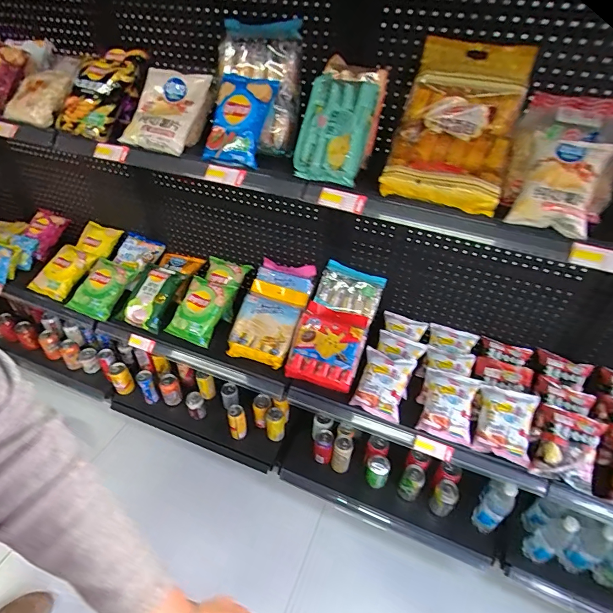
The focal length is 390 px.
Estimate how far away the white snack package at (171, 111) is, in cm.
94.1
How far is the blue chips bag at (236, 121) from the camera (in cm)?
86.2
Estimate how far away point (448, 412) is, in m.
1.01
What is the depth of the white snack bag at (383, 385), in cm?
107.1
